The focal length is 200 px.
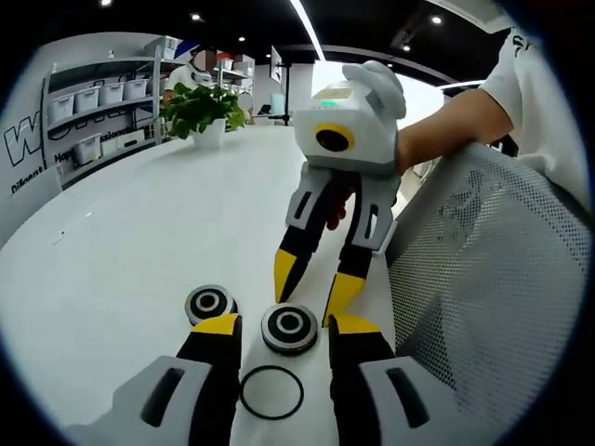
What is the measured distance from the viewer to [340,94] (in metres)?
0.103

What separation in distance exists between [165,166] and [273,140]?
53.0cm

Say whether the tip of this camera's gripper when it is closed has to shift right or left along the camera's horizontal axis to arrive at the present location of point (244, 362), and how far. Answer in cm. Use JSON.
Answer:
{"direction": "left", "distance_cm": 4.0}

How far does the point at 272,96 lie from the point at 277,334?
2185 millimetres

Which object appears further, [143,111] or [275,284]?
[143,111]

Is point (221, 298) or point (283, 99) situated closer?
point (221, 298)

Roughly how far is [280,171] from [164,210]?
11.35 inches

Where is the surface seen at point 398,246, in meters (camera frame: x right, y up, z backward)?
(0.143, -0.027, -0.242)

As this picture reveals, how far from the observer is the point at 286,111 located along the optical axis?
187.4 centimetres

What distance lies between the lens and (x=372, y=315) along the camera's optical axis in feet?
0.520

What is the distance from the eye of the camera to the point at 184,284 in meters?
0.171

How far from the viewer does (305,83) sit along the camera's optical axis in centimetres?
454.6

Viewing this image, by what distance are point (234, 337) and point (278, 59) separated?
238.7cm

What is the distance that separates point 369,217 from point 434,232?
4.81 inches

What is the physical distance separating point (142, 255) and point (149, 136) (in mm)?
2842

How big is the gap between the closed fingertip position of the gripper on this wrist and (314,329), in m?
0.024

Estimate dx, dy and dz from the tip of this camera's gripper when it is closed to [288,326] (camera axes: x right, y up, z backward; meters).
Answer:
(-0.007, -0.014, -0.015)

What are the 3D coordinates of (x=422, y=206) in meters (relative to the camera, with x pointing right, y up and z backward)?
(0.173, 0.028, -0.224)

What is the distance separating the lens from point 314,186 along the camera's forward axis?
0.170m

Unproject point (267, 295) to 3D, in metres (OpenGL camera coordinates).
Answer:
(-0.025, -0.063, -0.174)

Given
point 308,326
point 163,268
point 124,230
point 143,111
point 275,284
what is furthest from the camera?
point 143,111

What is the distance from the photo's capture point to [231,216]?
285mm

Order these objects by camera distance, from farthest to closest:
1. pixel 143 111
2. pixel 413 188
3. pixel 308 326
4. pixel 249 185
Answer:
pixel 413 188, pixel 143 111, pixel 249 185, pixel 308 326

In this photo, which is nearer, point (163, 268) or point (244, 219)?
point (163, 268)

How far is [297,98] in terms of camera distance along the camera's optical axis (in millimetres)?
4822

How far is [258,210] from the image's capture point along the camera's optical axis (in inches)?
12.00

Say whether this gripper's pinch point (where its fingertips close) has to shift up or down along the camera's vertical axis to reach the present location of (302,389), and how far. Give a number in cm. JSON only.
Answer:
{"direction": "down", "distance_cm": 5.4}
